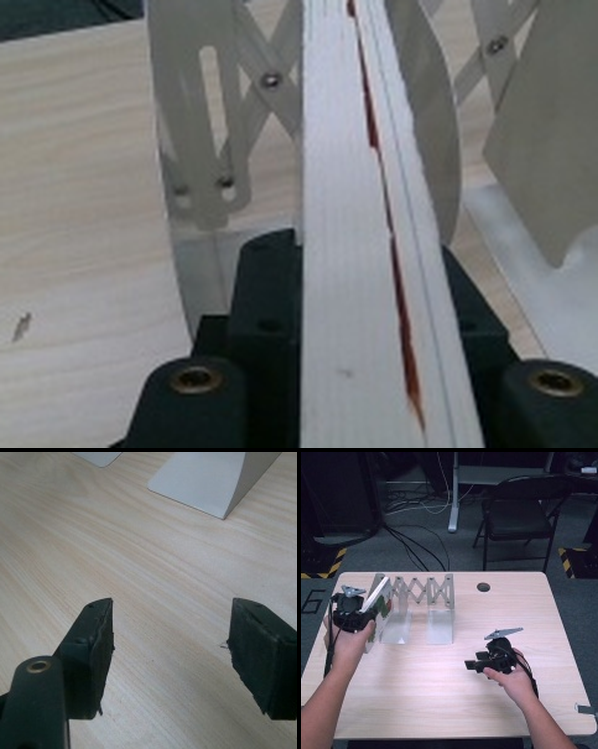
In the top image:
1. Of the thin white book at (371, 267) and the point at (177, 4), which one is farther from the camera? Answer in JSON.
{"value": "point at (177, 4)"}
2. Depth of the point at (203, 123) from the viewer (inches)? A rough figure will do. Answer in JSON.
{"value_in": 11}
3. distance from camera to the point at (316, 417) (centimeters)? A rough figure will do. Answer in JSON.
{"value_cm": 7}
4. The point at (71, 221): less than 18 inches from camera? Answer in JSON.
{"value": true}
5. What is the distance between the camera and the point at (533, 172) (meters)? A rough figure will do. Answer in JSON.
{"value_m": 0.29}
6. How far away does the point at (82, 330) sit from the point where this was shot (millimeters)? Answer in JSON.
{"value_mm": 296}
